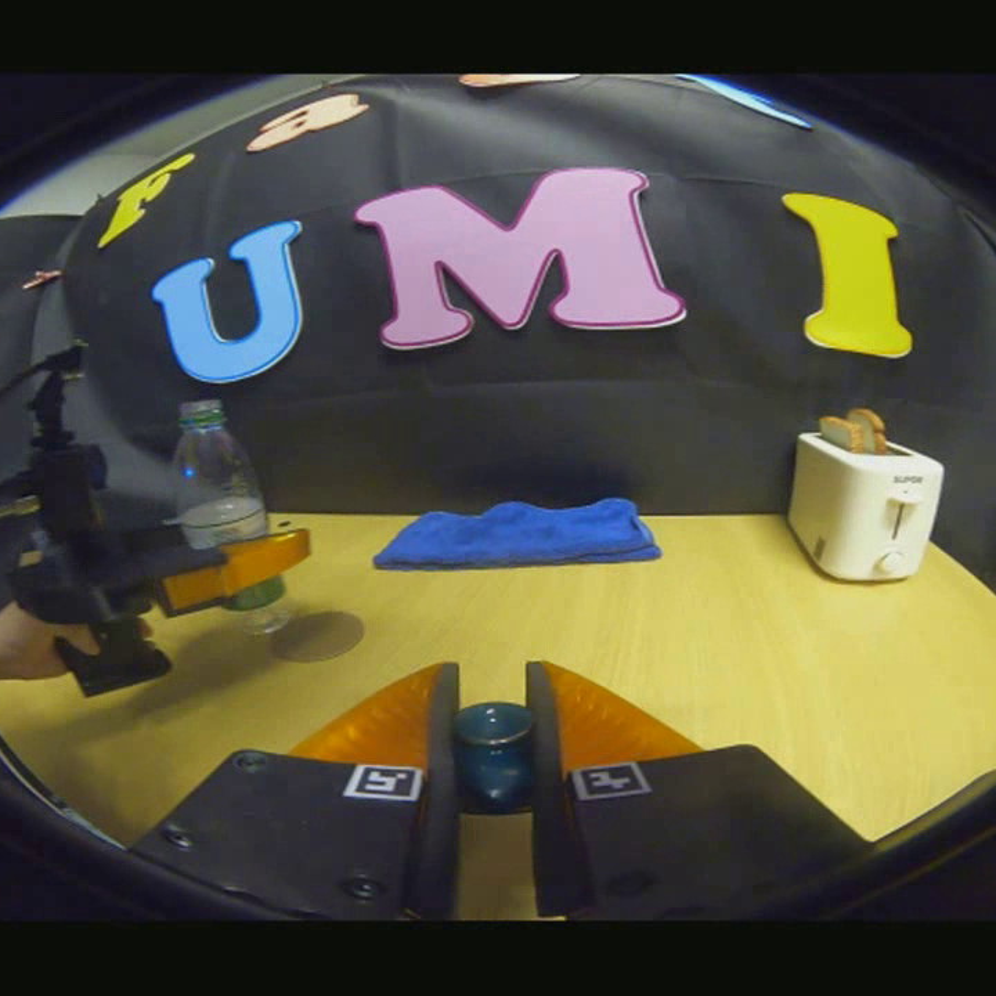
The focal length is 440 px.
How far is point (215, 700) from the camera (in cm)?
31.8
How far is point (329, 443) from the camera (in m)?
0.64
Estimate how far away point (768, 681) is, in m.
0.27
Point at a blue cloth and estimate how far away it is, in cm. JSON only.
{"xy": [520, 534], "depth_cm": 56.8}
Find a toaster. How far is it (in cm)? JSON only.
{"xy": [865, 495], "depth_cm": 31.7}
